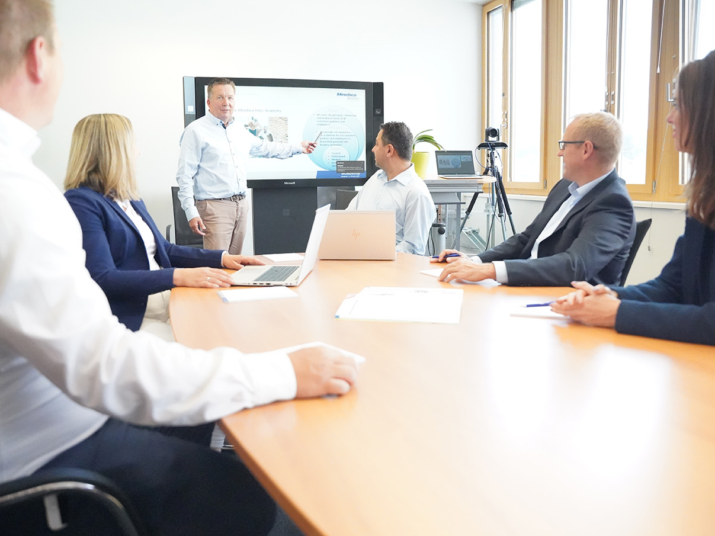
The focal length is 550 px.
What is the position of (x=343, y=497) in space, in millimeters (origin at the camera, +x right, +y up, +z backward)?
(-14, -234, -557)

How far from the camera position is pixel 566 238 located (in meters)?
1.96

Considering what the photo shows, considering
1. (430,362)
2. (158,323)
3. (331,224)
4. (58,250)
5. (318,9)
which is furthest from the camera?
(318,9)

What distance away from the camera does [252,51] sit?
5.14 m

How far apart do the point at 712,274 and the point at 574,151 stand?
103 centimetres

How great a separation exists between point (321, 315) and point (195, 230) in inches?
106

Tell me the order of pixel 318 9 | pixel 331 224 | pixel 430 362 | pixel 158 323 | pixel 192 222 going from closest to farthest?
pixel 430 362 → pixel 158 323 → pixel 331 224 → pixel 192 222 → pixel 318 9

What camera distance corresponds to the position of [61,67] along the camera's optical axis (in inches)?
33.2

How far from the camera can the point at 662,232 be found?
3.98m

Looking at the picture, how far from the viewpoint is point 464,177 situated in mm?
4472

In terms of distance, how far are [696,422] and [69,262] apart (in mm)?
818

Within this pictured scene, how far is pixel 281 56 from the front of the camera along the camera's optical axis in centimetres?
525

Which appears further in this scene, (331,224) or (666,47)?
(666,47)

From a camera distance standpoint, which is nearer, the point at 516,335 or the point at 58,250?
the point at 58,250

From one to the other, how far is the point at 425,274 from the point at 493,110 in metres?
4.65

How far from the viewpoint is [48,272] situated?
0.63 meters

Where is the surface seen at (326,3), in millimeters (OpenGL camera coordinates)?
(-301, 2587, -5351)

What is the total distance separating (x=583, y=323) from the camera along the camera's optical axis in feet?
3.94

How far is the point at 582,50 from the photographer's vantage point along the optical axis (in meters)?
4.83

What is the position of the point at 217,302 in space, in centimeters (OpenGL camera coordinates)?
(-39, -9, -151)

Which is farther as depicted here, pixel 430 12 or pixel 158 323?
pixel 430 12

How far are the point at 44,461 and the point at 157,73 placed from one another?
187 inches

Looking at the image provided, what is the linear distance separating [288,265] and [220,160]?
2.11 meters
